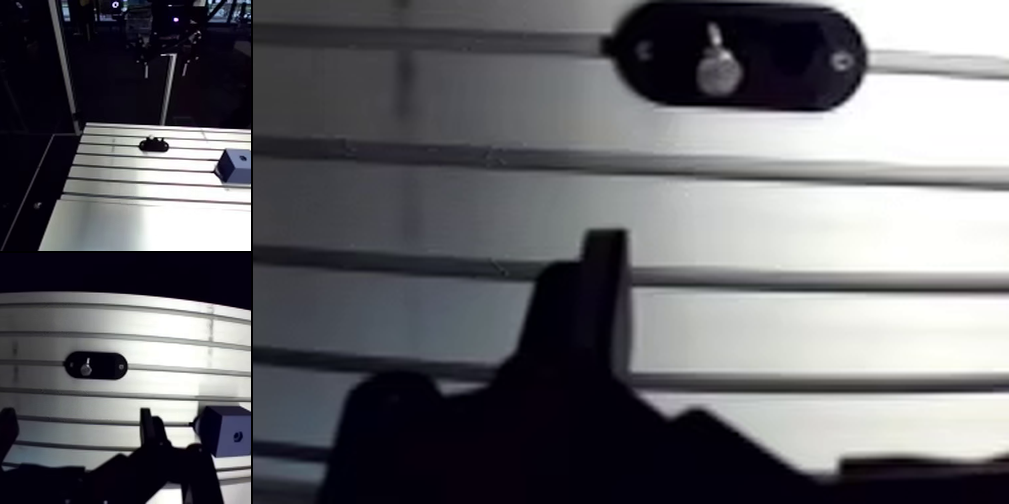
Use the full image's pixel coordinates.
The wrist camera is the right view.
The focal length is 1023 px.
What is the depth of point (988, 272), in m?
0.455
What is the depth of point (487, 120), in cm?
42.8
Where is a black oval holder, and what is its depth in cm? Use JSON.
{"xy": [743, 54], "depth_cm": 42.0}
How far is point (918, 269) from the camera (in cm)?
45.2
